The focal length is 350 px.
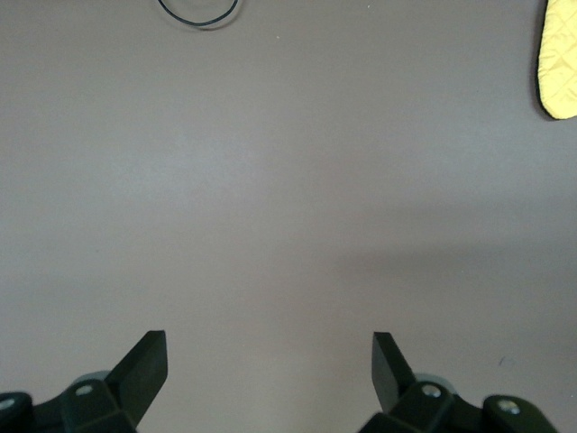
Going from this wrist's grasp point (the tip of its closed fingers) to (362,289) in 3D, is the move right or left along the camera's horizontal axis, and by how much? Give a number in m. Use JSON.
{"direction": "right", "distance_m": 0.136}

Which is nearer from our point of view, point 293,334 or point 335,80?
point 335,80

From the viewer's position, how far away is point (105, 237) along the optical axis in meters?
0.625

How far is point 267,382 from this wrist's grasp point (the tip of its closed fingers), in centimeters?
53.1

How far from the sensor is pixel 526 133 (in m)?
0.577

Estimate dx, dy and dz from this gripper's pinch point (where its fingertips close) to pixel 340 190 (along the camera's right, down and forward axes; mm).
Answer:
(94, -113, 433)

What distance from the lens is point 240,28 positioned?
0.580 meters

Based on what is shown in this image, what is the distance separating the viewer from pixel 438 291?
60.9cm

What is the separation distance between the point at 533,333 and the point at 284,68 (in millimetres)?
631

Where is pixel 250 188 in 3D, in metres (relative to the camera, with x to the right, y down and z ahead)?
(-0.071, -0.054, 0.604)

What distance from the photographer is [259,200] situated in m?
0.605

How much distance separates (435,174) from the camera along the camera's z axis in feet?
1.934

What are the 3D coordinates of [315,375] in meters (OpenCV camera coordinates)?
(0.045, 0.282, 0.633)

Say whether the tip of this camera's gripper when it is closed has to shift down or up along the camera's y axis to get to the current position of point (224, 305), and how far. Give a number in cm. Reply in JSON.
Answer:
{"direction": "down", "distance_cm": 9.0}

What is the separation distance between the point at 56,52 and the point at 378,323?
731 mm

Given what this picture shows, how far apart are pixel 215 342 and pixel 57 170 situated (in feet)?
1.370

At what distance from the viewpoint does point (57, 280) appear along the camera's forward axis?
0.636 metres

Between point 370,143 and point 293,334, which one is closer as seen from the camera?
point 370,143

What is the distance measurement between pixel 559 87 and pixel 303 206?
45.0 cm

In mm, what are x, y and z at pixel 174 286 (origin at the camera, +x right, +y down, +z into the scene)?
(-210, 119, 628)

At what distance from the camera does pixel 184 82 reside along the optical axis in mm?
592

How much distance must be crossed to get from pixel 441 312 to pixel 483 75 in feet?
1.336

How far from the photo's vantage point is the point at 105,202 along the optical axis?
618mm

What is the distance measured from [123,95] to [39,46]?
16.6 cm
